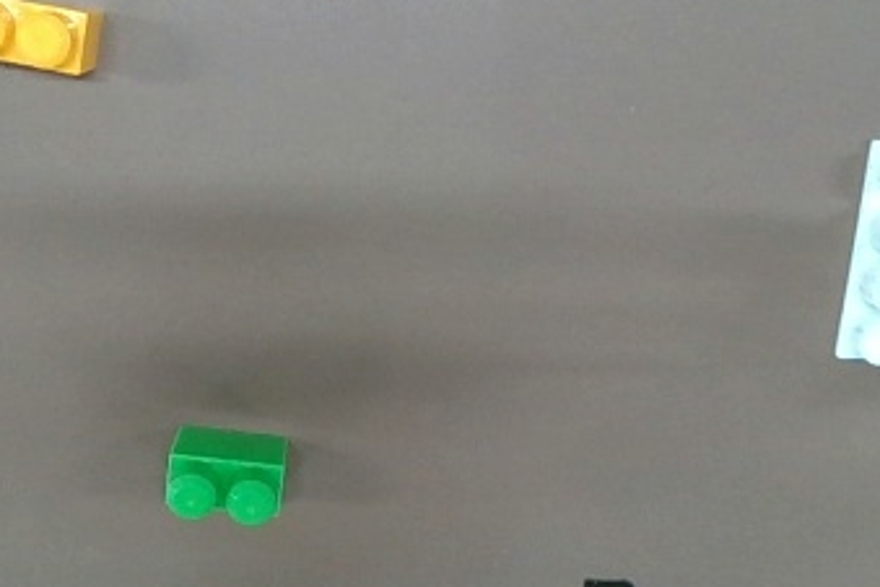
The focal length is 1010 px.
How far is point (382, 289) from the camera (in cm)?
56.7
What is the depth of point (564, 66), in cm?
53.9
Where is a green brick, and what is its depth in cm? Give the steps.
Pixel: (229, 474)
Opposite edges: (166, 469), (285, 482)
Span in the image = sqrt((285 - 166)^2 + (482 - 469)^2) = 120 px
Physical span ≈ 6.5 cm
Distance from the camera = focal length * physical span / span in the image = 1010 * 6.5 / 120 = 54.7 cm
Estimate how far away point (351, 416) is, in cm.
58.5
